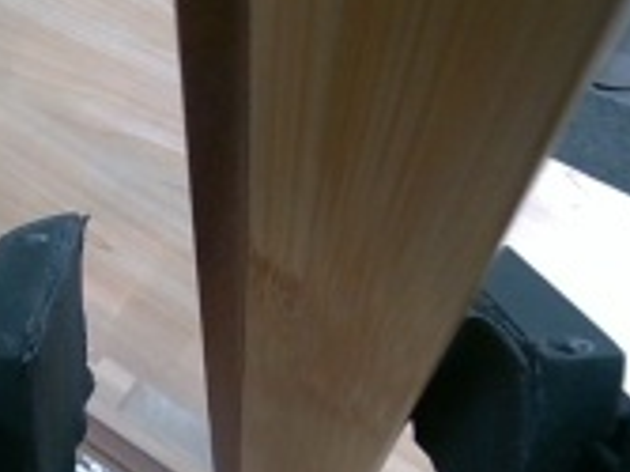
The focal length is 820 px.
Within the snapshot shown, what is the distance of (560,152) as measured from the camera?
1522 mm

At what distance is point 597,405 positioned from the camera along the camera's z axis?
0.077 m

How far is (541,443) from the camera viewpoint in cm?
7.8

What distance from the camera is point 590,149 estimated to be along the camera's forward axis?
1.546 m

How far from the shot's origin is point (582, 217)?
0.416 meters

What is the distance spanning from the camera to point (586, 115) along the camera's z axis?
160.6 cm

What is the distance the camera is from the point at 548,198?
1.381ft

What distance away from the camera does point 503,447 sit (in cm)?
8.1
